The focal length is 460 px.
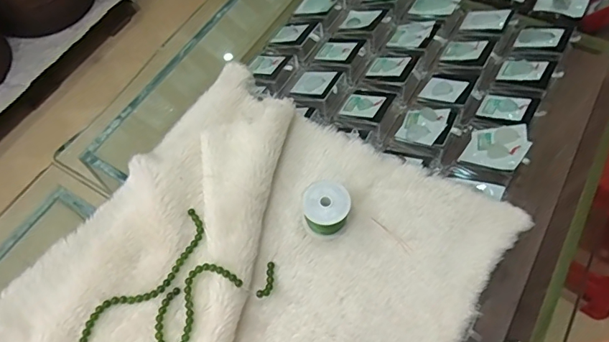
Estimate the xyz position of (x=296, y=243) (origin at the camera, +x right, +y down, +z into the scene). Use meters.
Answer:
(-0.008, 0.078, 0.498)

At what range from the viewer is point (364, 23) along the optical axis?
0.769 meters

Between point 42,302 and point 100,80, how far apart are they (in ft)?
4.859

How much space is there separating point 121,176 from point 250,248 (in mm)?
202

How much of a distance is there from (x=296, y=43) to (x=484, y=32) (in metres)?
0.302

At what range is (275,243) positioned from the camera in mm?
498

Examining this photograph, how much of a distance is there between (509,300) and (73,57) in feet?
5.529

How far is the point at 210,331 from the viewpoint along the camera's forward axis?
0.430 m

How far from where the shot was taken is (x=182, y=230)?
490mm

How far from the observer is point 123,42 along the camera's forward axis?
1822 mm

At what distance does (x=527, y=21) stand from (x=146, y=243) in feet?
2.269

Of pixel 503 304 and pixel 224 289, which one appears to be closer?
pixel 224 289

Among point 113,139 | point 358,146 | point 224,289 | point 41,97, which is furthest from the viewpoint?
point 41,97

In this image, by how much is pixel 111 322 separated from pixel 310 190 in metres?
0.234

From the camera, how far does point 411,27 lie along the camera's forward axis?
763 millimetres

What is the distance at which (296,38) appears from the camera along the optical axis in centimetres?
76.4

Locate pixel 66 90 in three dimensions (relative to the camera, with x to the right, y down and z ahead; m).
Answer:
(-0.874, -0.294, 1.702)

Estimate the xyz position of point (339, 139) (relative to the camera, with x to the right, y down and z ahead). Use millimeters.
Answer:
(42, -38, 559)

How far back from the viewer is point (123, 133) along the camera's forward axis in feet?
2.310

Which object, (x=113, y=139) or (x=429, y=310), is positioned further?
(x=113, y=139)

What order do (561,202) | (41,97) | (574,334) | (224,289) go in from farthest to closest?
(41,97), (574,334), (561,202), (224,289)

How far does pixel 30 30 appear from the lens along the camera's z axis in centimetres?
166.5

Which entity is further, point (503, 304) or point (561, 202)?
point (561, 202)
